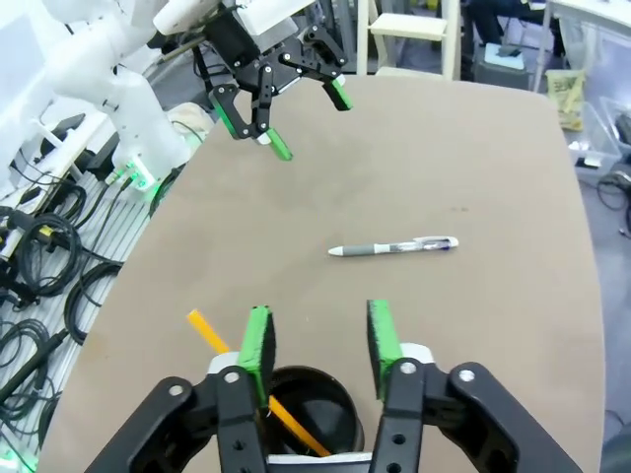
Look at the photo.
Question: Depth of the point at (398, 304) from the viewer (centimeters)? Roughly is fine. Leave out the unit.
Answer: 34

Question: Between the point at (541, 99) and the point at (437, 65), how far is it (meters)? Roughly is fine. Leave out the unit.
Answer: 1.81

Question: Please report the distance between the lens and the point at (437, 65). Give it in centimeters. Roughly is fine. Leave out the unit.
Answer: 202

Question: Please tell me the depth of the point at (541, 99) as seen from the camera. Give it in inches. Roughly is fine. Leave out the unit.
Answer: 20

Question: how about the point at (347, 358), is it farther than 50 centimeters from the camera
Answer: no

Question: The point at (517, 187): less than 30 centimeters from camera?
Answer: no

